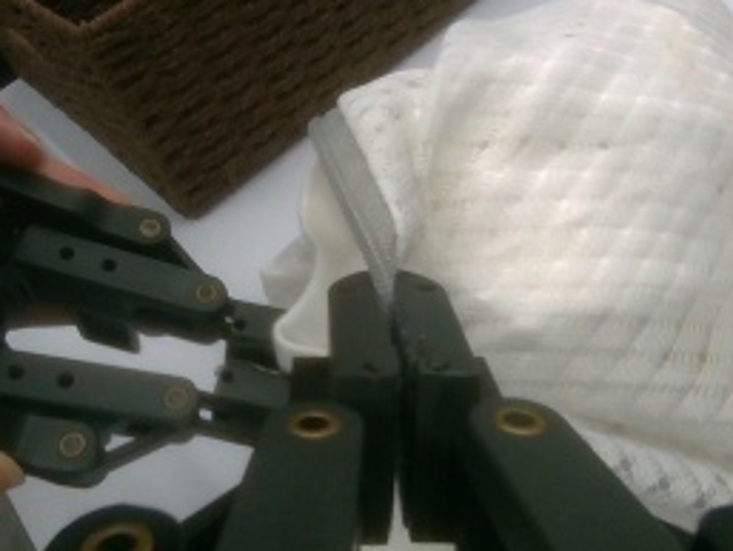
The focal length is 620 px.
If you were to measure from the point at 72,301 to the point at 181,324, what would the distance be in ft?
0.087

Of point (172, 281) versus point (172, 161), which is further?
point (172, 161)

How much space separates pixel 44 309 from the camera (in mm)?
149

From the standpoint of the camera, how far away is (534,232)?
139 millimetres

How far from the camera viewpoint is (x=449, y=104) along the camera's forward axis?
151mm

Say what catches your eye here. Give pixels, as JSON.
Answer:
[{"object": "mesh laundry bag", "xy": [631, 181]}]

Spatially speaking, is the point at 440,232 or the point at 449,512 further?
the point at 440,232

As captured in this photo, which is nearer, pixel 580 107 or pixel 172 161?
pixel 580 107

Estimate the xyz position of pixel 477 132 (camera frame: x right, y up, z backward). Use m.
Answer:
(0.027, 0.035, -0.154)

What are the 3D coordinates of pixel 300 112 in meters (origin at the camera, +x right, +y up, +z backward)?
(-0.037, 0.090, -0.343)

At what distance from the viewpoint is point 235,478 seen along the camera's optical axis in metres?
0.254

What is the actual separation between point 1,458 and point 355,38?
0.289 meters

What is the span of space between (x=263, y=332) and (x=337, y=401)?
0.073m

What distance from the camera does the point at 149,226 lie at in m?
0.150

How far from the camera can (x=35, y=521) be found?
259 mm

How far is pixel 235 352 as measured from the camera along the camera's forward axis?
15.2 centimetres

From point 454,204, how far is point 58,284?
0.094m

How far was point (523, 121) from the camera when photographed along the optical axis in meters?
0.153
